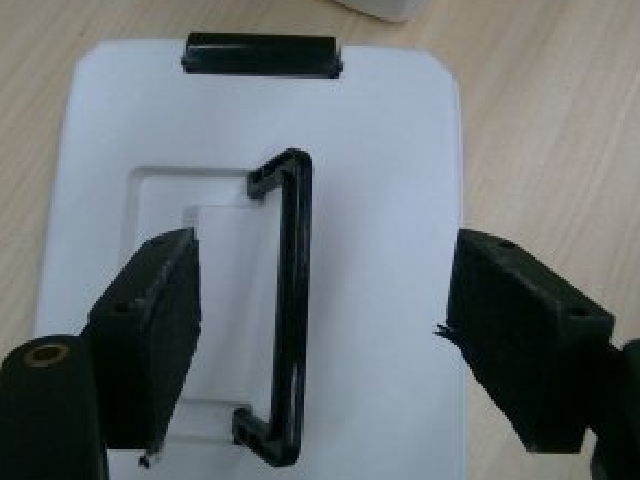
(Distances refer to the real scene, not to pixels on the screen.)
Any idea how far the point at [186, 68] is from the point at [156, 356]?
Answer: 164 millimeters
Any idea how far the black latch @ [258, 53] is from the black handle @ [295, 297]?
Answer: 116 millimeters
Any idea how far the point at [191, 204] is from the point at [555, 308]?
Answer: 155 millimeters
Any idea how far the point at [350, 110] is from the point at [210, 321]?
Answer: 107 millimeters
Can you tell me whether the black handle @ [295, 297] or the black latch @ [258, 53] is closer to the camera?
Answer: The black handle
